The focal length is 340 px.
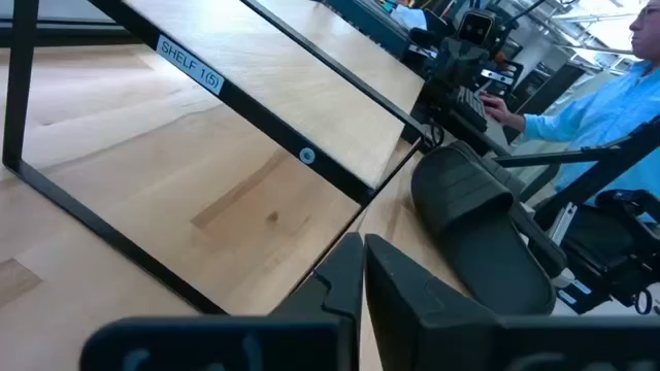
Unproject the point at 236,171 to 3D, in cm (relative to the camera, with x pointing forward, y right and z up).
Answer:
(35.3, -10.2, 1.9)

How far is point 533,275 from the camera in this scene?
1.319 ft

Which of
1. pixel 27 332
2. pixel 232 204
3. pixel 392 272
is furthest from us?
pixel 232 204

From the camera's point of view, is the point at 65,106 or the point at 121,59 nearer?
the point at 65,106

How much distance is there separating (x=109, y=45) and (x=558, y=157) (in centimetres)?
78.9

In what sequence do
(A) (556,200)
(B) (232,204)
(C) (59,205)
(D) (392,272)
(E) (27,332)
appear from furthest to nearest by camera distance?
(A) (556,200) → (B) (232,204) → (C) (59,205) → (E) (27,332) → (D) (392,272)

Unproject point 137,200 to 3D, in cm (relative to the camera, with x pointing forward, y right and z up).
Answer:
(26.8, -15.8, -0.9)

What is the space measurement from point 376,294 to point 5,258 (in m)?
0.233

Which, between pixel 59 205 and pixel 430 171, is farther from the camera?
pixel 430 171

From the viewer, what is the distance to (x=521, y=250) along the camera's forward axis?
418 millimetres

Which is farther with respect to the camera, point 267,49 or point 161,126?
point 161,126

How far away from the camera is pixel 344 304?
61 millimetres

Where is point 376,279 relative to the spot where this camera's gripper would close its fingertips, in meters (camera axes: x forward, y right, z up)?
(-0.026, 0.001, -0.004)

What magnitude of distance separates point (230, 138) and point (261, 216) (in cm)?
11.7

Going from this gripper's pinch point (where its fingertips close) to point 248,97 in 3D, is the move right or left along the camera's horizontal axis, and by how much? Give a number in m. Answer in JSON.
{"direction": "left", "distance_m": 0.051}

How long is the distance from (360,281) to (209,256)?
0.225 metres

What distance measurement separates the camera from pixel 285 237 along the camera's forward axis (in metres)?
0.326

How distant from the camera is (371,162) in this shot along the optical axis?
17.8cm

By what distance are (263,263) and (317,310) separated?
0.245 metres

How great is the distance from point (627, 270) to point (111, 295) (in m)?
0.924

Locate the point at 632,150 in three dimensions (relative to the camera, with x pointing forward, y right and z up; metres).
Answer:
(0.611, 0.555, 0.071)

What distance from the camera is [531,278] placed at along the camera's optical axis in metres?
0.401

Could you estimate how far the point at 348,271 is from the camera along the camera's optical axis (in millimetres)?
76

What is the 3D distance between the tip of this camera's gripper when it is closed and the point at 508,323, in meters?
0.076

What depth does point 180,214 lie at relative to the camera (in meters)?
0.280

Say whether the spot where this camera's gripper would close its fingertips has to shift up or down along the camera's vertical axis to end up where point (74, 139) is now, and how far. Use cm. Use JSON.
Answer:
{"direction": "up", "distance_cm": 6.1}

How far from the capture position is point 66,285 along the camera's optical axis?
0.205 meters
